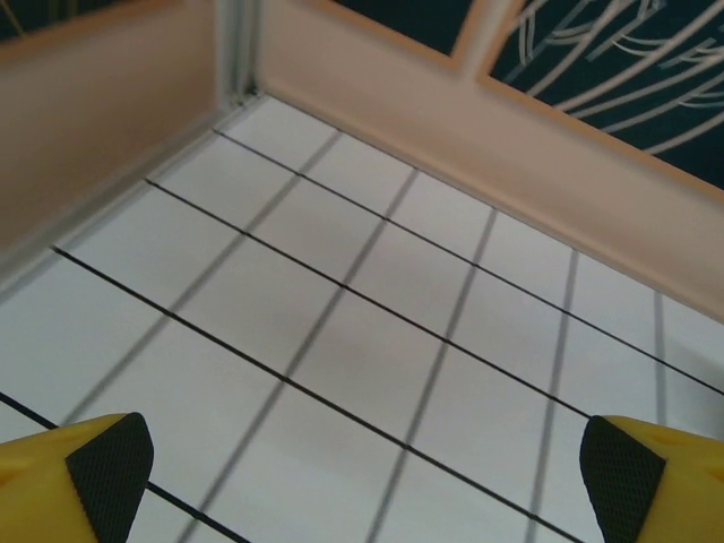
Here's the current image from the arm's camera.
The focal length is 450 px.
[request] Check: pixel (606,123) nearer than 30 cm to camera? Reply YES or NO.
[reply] NO
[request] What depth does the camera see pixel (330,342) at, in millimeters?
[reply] 353
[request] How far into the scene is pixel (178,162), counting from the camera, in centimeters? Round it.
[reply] 43
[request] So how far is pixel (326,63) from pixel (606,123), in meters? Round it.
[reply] 0.31
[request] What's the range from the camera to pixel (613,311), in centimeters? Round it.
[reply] 45
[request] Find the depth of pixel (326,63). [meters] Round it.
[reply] 0.51
